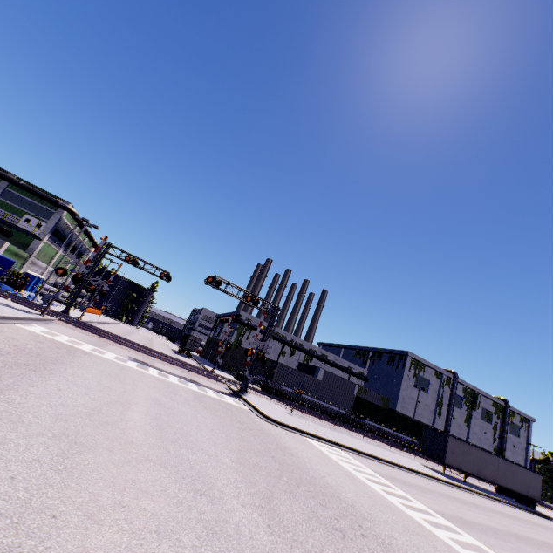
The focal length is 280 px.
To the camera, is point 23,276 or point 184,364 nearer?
point 184,364

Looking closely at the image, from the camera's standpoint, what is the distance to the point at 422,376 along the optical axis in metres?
53.8

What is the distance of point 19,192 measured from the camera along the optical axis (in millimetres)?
42979

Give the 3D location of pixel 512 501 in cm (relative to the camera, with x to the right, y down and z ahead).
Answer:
(2470, 2360, 2922)

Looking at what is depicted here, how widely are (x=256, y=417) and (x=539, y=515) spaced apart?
3404 centimetres

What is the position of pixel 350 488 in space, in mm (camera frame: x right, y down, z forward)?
(2769, 7978, 10468)

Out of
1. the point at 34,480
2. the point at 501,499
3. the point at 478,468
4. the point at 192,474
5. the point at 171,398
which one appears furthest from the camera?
the point at 478,468

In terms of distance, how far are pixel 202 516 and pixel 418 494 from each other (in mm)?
14378

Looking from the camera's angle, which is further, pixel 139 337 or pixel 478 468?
pixel 139 337

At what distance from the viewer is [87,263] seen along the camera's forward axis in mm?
22378

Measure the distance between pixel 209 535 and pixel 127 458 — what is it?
248 cm

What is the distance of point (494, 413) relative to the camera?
6043 centimetres

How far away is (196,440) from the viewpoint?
28.6 ft

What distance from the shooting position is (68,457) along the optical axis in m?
5.02

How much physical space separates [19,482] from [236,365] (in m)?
47.8

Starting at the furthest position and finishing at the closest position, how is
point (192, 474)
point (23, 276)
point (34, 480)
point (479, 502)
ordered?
point (23, 276), point (479, 502), point (192, 474), point (34, 480)

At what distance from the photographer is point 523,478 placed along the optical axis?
3039 centimetres

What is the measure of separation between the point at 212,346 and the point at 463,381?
2084 inches

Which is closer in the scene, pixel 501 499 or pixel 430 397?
pixel 501 499

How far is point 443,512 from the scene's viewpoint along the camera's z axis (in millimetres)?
12724

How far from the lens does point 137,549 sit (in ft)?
11.9

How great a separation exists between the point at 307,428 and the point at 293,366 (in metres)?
35.1

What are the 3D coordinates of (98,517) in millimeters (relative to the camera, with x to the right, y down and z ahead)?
(-2506, 3401, 3903)
